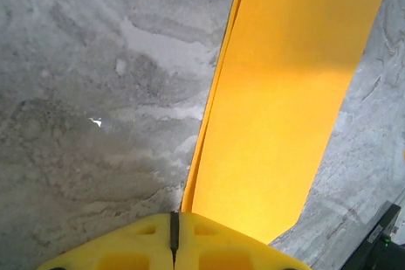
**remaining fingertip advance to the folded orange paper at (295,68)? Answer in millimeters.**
41 mm.

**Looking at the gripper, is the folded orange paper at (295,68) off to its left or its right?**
Right.

